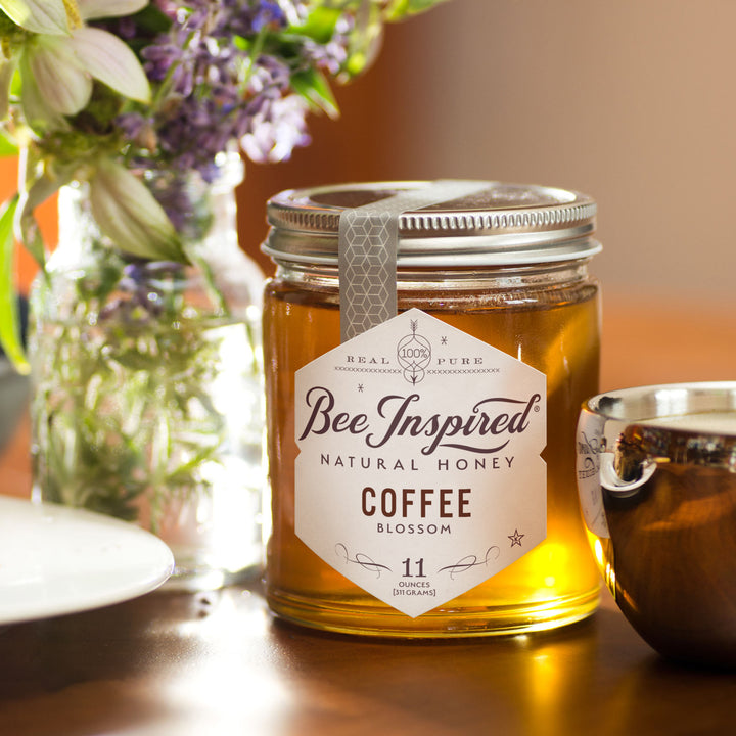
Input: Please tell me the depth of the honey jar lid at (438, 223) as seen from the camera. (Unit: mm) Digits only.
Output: 373
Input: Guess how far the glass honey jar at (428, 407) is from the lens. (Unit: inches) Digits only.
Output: 14.7
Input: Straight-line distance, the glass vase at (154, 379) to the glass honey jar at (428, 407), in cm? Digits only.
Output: 9.1
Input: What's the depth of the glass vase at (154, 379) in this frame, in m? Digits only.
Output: 0.438
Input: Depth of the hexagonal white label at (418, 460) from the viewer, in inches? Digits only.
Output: 14.8
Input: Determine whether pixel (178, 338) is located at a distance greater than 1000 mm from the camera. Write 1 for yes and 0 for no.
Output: 0
